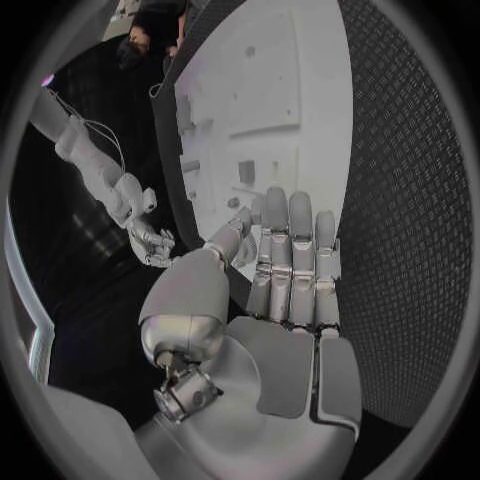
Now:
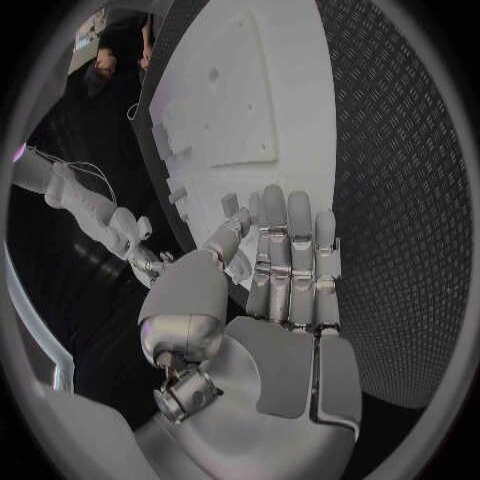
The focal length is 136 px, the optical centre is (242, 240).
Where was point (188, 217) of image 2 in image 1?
[195, 195]
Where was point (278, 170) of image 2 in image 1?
[300, 137]
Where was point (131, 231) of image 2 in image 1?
[135, 199]
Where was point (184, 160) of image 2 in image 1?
[203, 133]
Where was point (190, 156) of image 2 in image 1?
[210, 128]
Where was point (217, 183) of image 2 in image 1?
[235, 151]
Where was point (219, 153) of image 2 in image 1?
[243, 120]
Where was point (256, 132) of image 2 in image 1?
[283, 100]
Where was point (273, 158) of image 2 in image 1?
[297, 122]
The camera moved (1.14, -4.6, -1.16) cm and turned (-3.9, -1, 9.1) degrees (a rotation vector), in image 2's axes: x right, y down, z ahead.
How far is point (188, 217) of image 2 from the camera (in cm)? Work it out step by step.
In image 1: (195, 195)
Lens distortion: too large to triangulate
Estimated depth ≈ 32.3 cm
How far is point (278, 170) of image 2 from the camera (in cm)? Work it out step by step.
In image 1: (300, 137)
Lens distortion: too large to triangulate
Estimated depth ≈ 12.0 cm
